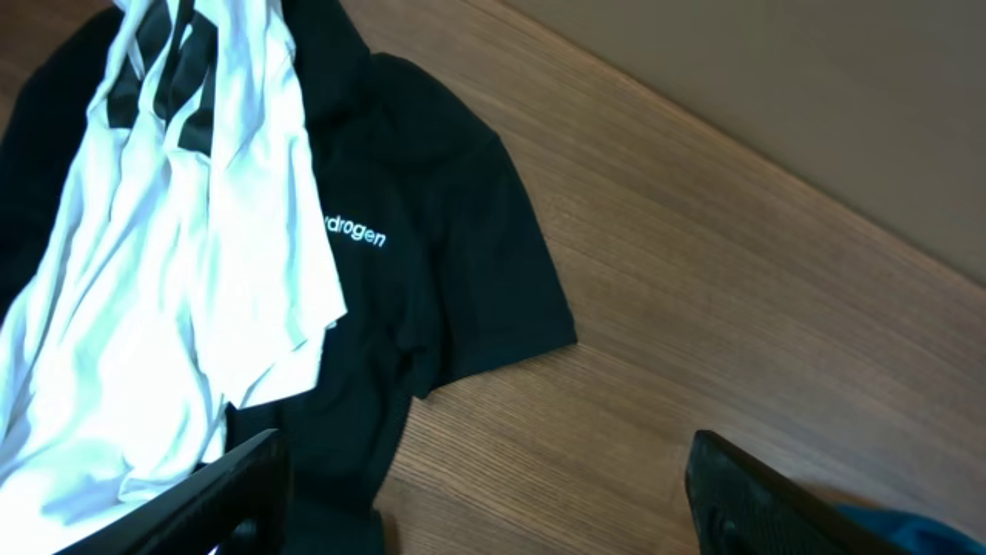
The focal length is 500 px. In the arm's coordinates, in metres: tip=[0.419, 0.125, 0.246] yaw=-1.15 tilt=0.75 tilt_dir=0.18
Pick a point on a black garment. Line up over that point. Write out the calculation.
Black garment: pixel (453, 293)
Where the gripper would land: (408, 425)
Gap right in the picture ≈ 0.026 m
Gap up in the picture ≈ 0.093 m
Picture right, in the arm's axes = (cos(yaw), sin(yaw)) = (cos(-1.15), sin(-1.15)) = (0.408, -0.913)
Picture up, in the arm's axes = (-sin(yaw), cos(yaw)) = (0.913, 0.408)
Move = gap right * picture right + gap up * picture up = 0.026 * (0.408, -0.913) + 0.093 * (0.913, 0.408) = (0.096, 0.014) m
Goal = tip + move = (0.419, 0.125) + (0.096, 0.014) = (0.515, 0.139) m
Distance to move = sqrt(0.096^2 + 0.014^2) = 0.097 m
Lined up before the move (within 0.02 m)? 0.097 >= 0.02, so no
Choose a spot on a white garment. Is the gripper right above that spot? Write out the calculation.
White garment: pixel (176, 307)
Where the gripper would land: (408, 425)
Gap right in the picture ≈ -0.145 m
Gap up in the picture ≈ 0.068 m
Picture right, in the arm's axes = (cos(yaw), sin(yaw)) = (cos(-1.15), sin(-1.15)) = (0.408, -0.913)
Picture up, in the arm's axes = (-sin(yaw), cos(yaw)) = (0.913, 0.408)
Move = gap right * picture right + gap up * picture up = -0.145 * (0.408, -0.913) + 0.068 * (0.913, 0.408) = (0.003, 0.160) m
Goal = tip + move = (0.419, 0.125) + (0.003, 0.160) = (0.422, 0.285) m
Distance to move = sqrt(0.003^2 + 0.160^2) = 0.160 m
Lined up (within 0.02 m)? 0.160 >= 0.02, so no
